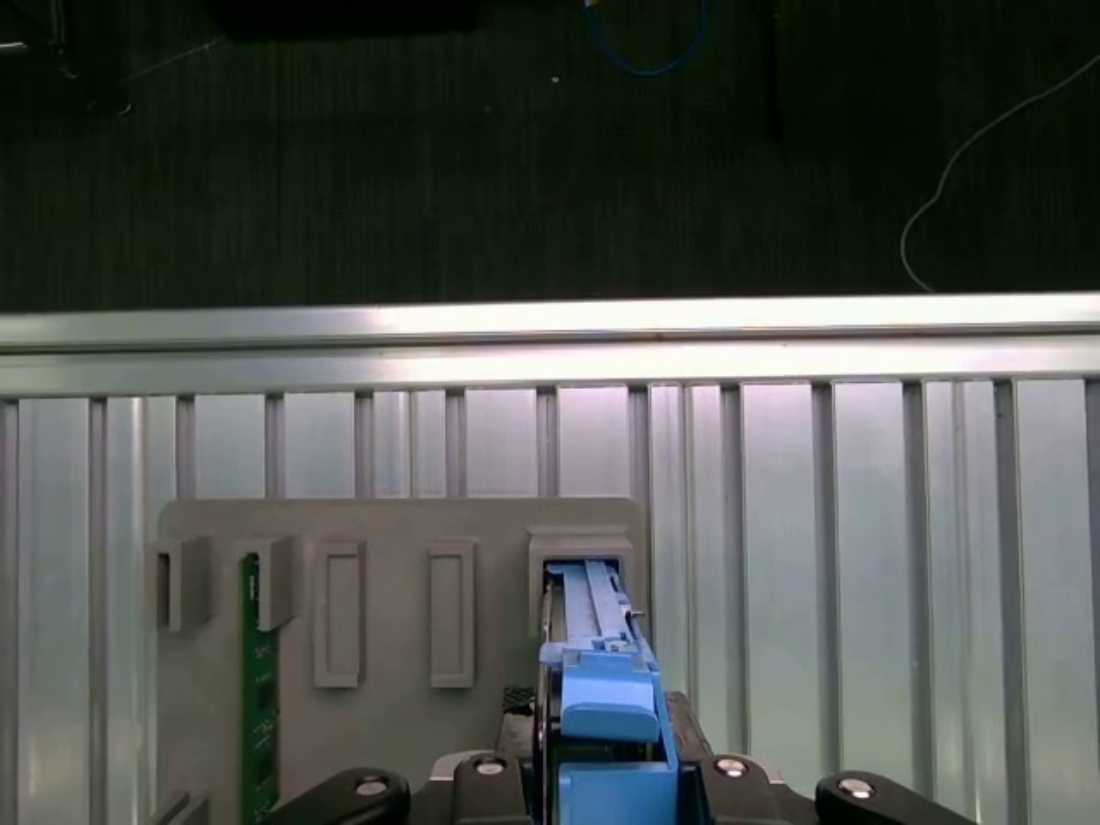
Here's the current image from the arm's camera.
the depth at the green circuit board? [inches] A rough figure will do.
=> ~11 inches
